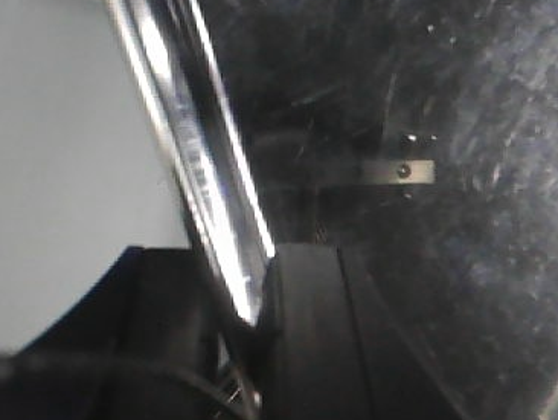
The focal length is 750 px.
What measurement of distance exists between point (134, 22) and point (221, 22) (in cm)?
2.3

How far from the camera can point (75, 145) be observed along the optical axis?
103.8 cm

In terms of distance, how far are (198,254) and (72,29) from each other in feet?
3.30

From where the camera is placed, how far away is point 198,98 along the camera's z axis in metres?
0.14

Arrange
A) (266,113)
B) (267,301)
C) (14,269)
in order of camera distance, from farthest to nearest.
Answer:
1. (14,269)
2. (266,113)
3. (267,301)

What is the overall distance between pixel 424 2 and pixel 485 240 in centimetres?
5.1

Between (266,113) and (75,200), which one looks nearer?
(266,113)

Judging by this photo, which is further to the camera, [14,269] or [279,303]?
[14,269]

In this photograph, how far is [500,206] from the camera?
0.526 feet

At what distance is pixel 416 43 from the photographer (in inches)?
6.19

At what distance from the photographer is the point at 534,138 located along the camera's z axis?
0.16 meters

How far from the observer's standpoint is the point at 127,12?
0.13m

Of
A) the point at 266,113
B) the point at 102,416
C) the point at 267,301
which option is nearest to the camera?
the point at 102,416

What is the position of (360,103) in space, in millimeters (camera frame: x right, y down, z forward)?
(17, -22, 156)

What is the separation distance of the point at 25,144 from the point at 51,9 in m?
0.20

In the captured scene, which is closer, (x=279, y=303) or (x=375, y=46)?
(x=279, y=303)

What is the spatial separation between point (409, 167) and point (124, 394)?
91mm

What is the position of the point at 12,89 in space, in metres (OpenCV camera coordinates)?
(-0.374, -0.168, 1.025)

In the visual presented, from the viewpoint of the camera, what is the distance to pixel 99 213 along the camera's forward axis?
3.435 feet

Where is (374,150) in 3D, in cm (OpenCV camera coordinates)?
(2.0, -1.2, 15.7)

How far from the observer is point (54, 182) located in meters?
1.02

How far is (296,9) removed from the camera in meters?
0.15
